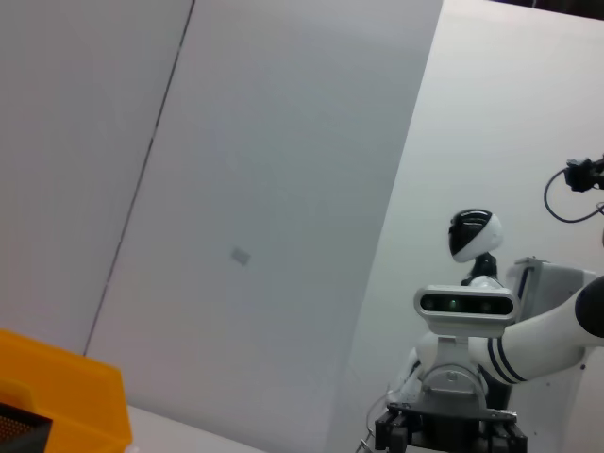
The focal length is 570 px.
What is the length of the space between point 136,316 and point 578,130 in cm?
228.1

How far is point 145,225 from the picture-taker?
35.86 inches

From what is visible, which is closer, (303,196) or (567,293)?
(303,196)

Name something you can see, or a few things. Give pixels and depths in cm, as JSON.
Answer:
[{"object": "yellow trash can", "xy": [57, 392], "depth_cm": 56.7}]

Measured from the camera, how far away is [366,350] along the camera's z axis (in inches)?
101.21

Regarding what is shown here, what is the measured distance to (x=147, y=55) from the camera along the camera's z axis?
0.852 meters

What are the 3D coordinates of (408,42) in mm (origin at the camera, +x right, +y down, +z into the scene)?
(174, -289, 896)

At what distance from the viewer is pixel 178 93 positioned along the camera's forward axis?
92.5 cm

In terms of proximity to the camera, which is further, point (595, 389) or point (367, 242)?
point (595, 389)

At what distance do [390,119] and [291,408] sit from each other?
0.460m

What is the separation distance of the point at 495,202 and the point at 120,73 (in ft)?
6.851

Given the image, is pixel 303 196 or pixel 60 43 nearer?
pixel 60 43

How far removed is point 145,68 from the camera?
2.841 feet

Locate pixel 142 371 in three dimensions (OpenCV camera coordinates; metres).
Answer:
(-0.233, 0.217, 0.882)

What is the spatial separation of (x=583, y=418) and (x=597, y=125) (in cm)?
128.2

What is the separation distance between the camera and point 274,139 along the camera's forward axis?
0.904 metres

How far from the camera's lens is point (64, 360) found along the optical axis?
1.874ft

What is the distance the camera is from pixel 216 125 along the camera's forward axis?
3.005ft
